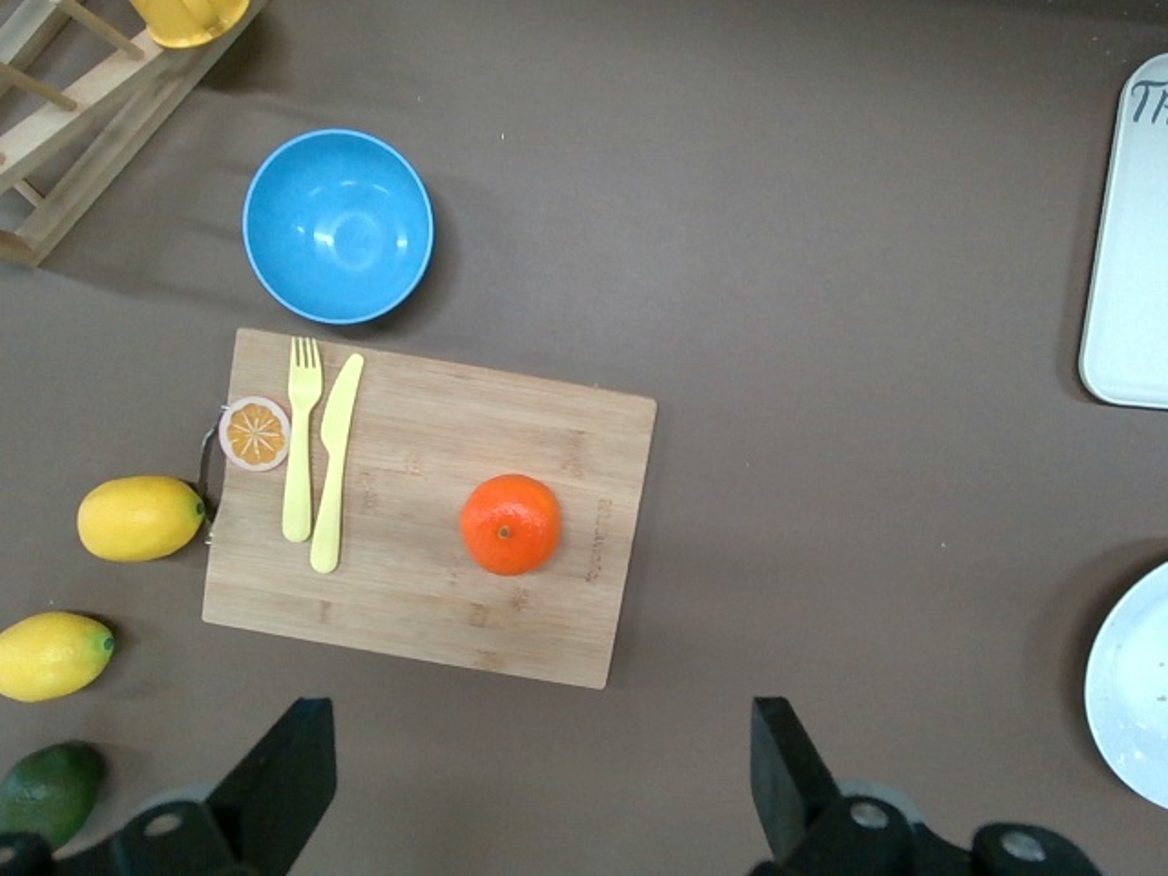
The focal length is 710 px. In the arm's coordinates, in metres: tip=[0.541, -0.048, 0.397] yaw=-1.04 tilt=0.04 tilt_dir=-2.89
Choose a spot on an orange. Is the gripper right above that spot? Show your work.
Orange: at (508, 521)
Where the gripper would land: (582, 463)
Offset right in the picture ~ -0.051 m
Offset up in the picture ~ -0.032 m
Picture right, in the arm's axes = (cos(yaw), sin(yaw)) = (cos(-1.04), sin(-1.04)) = (0.506, -0.862)
Picture up, in the arm's axes = (-sin(yaw), cos(yaw)) = (0.862, 0.506)
Move = offset right * picture right + offset up * picture up = -0.051 * (0.506, -0.862) + (-0.032) * (0.862, 0.506) = (-0.053, 0.028) m
New position = tip + move = (0.541, -0.048) + (-0.053, 0.028) = (0.488, -0.020) m
Length of the move = sqrt((-0.053)**2 + 0.028**2) = 0.060 m
Lined up (within 0.02 m)? 0.060 >= 0.02, so no
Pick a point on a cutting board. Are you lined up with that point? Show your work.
Cutting board: at (440, 427)
Where the gripper would land: (582, 463)
Offset right in the picture ~ -0.109 m
Offset up in the picture ~ 0.030 m
Picture right, in the arm's axes = (cos(yaw), sin(yaw)) = (cos(-1.04), sin(-1.04)) = (0.506, -0.862)
Picture up, in the arm's axes = (-sin(yaw), cos(yaw)) = (0.862, 0.506)
Move = offset right * picture right + offset up * picture up = -0.109 * (0.506, -0.862) + 0.030 * (0.862, 0.506) = (-0.029, 0.109) m
New position = tip + move = (0.541, -0.048) + (-0.029, 0.109) = (0.512, 0.061) m
Length of the move = sqrt((-0.029)**2 + 0.109**2) = 0.113 m
Lined up (within 0.02 m)? 0.113 >= 0.02, so no
